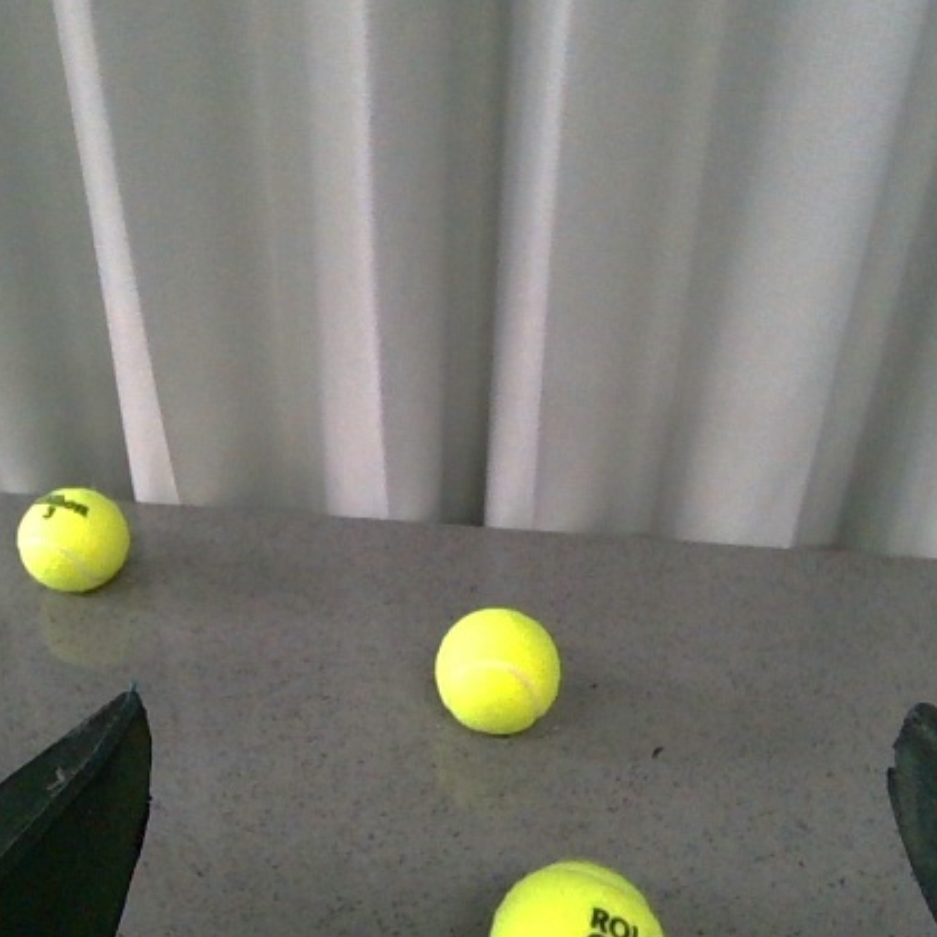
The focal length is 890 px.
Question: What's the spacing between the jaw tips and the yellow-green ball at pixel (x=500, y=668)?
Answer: 356 millimeters.

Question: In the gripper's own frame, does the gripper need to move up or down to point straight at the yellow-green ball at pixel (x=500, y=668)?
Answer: Down.

